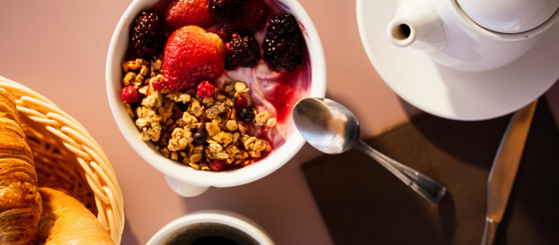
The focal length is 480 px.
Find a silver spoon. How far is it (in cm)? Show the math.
Location: (345, 137)
Edge pixels: (295, 106), (444, 195)
Size in the image = sqrt((444 - 295)**2 + (195 - 106)**2) = 174 px
Actual size ~ 10.2 cm
Distance from the camera = focal length * actual size / size in the image = 480 * 10.2 / 174 = 28.1 cm
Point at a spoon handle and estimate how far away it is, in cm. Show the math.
Location: (407, 175)
Edge pixels: (358, 145), (442, 196)
Size in the image = sqrt((442 - 358)**2 + (196 - 145)**2) = 98 px
Actual size ~ 6.3 cm
Distance from the camera = focal length * actual size / size in the image = 480 * 6.3 / 98 = 30.9 cm
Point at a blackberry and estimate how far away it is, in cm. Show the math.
Location: (283, 43)
Edge pixels: (281, 14), (284, 69)
Size in the image = sqrt((284 - 281)**2 + (69 - 14)**2) = 55 px
Actual size ~ 3.1 cm
Distance from the camera = focal length * actual size / size in the image = 480 * 3.1 / 55 = 27.1 cm
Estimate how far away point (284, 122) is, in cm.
28.5
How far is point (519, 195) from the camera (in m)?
0.312
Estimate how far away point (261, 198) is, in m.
0.316
